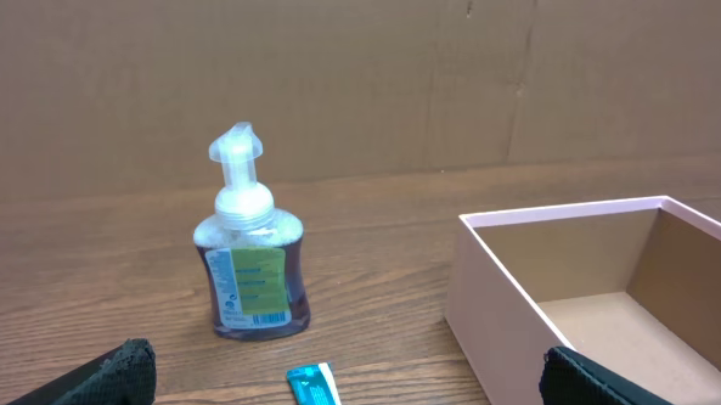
How far across, left or right, is the bottle from the jaws in centimetres? No need to be exact. Digits only. Count right as positive.
-7
What translation, sideways and vertical only, points the jaws at the teal toothpaste tube in centimetres? No need to be exact. Digits only. Use signs: + is right and up.
(-3, -16)
By how much should the gripper move forward to bring its tips level with the teal toothpaste tube in centimetres? No need to be exact. Digits only.
14
What's the approach-axis offset to the bottle from the fingertips in centimetres? No need to be exact. Digits only.
18
